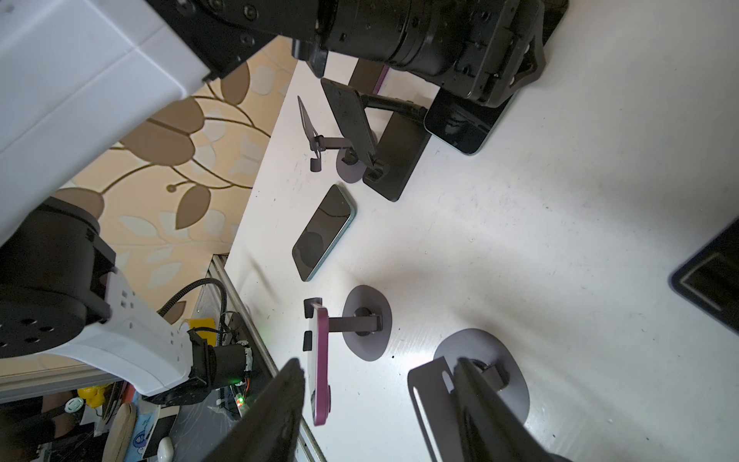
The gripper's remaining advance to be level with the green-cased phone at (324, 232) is 293 millimeters.
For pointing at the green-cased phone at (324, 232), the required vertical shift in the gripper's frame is down.
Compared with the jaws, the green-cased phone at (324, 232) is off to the left.
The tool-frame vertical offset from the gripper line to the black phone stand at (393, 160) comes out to 8 millimeters up.
